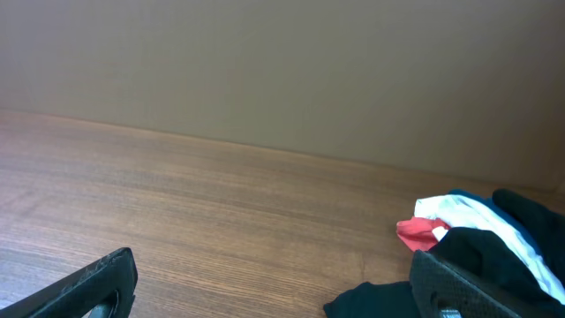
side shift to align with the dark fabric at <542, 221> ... 0.291 m right
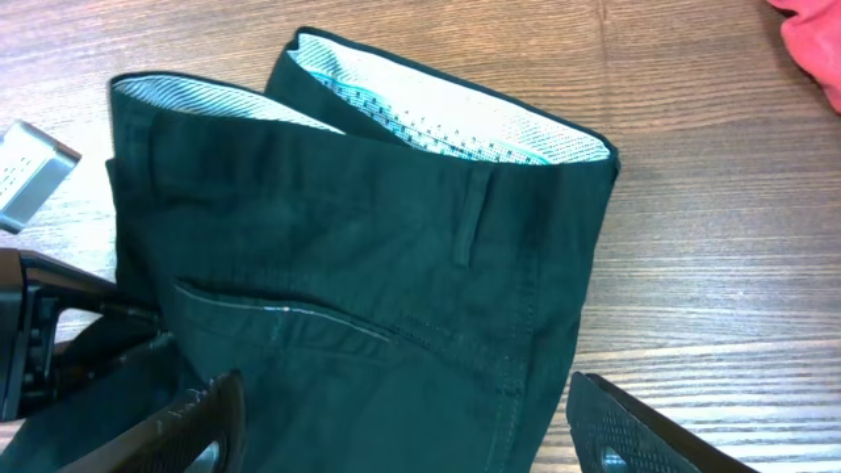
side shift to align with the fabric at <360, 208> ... 0.032 m left
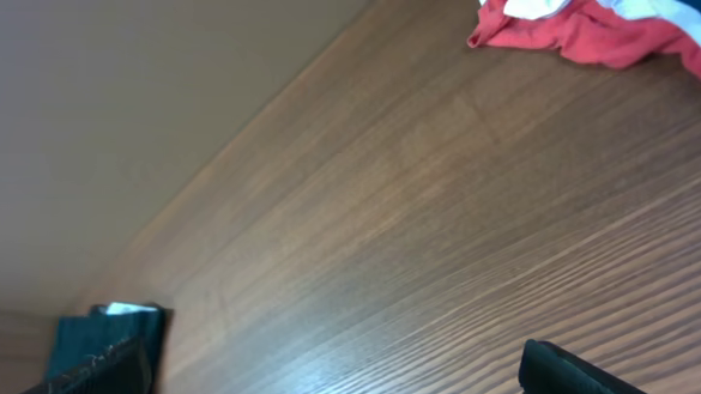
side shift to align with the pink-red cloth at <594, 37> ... 0.230 m right
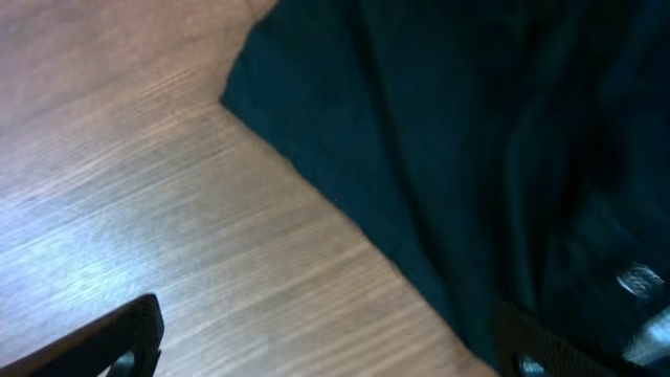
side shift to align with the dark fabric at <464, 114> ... 0.087 m right
